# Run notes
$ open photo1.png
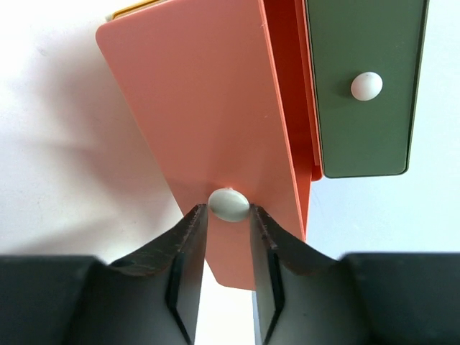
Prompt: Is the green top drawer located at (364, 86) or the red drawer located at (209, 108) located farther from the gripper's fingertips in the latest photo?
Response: green top drawer

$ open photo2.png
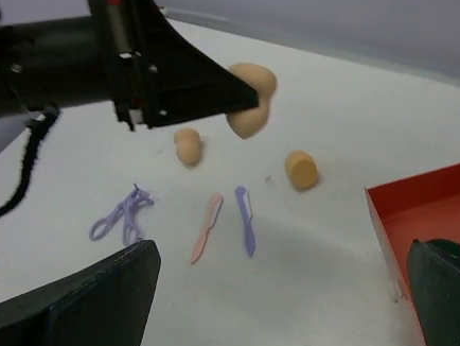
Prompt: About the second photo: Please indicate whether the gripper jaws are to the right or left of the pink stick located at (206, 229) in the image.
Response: right

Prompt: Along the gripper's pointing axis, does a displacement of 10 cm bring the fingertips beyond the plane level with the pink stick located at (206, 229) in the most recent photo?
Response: no

